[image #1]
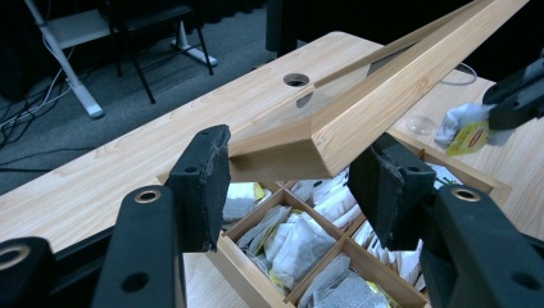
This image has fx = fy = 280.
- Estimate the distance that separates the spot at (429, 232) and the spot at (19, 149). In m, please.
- roughly 1.805 m
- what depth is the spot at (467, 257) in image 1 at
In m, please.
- roughly 0.054 m
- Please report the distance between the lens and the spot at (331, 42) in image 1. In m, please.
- roughly 0.644 m
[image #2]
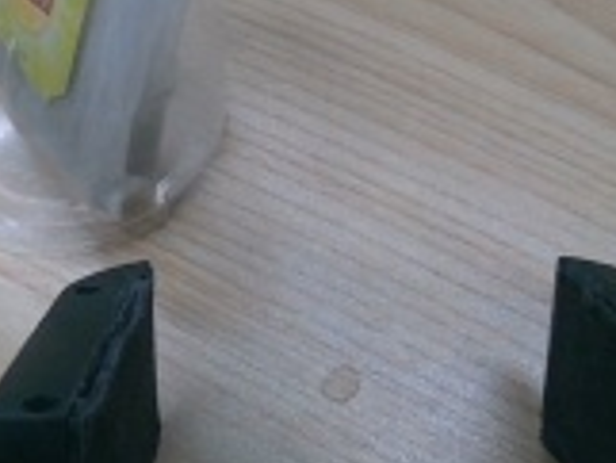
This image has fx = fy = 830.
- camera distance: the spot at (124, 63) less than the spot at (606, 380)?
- no
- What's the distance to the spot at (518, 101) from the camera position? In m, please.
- roughly 0.140 m
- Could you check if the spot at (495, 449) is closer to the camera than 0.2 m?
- yes
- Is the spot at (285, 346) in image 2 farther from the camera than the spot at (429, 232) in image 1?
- yes
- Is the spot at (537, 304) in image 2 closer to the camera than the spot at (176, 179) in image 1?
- no
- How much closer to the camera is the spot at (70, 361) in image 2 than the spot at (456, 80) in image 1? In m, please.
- 0.327 m
